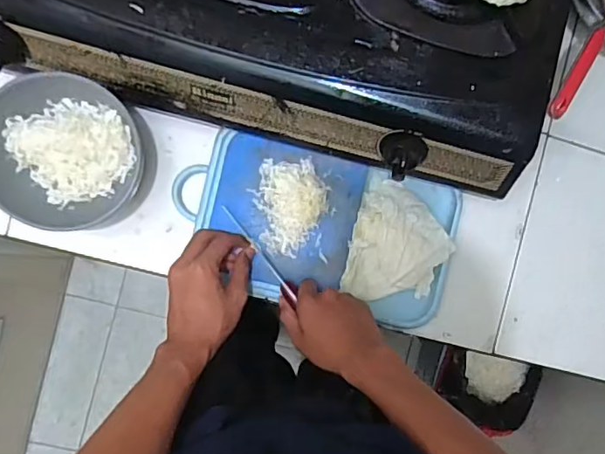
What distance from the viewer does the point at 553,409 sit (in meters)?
0.935

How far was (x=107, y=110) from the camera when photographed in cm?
65.5

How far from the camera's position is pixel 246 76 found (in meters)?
0.578

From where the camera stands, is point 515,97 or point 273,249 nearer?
point 515,97

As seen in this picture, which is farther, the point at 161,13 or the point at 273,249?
the point at 273,249

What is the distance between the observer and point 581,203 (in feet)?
2.141

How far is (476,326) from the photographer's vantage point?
658mm

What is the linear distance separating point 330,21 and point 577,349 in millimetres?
502

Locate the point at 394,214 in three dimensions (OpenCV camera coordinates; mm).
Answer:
(115, -14, 645)

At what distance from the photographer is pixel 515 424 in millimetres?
1033

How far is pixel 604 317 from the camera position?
0.645 meters

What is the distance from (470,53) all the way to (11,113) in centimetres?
48.5

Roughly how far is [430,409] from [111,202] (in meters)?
0.438

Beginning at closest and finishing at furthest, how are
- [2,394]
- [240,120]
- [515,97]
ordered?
[515,97] < [240,120] < [2,394]

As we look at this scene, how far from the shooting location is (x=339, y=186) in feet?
2.118

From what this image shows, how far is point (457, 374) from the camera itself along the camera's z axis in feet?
3.395

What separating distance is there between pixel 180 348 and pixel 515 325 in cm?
41.1

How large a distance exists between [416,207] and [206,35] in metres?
0.290

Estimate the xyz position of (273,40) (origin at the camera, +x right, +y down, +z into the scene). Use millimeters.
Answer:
(-21, -181, 566)

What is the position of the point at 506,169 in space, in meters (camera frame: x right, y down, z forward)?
(0.233, -0.065, 0.581)

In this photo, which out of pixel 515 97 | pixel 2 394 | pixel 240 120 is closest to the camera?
pixel 515 97

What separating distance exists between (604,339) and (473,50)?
0.411 meters

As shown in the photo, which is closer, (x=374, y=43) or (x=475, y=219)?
(x=374, y=43)
